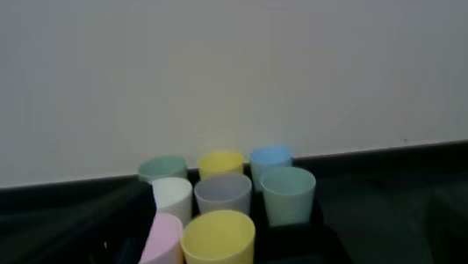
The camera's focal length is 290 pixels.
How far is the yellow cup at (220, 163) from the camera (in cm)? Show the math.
Real span: about 7.0 cm
Endpoints: (199, 167), (243, 160)
Span in pixels = sqrt((243 - 199)^2 + (167 - 160)^2) = 45 px
Distance from the camera = focal length * real span / span in pixels = 290 * 7.0 / 45 = 45.1 cm
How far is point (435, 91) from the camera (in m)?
0.564
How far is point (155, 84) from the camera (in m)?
0.464
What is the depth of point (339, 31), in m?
0.497
